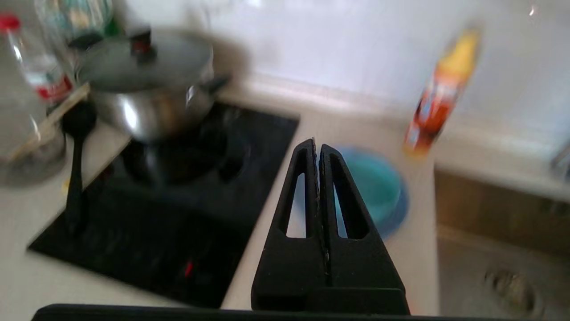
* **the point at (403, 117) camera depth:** 65.6 cm
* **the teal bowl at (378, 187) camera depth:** 51.6 cm
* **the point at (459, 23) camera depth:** 50.0 cm
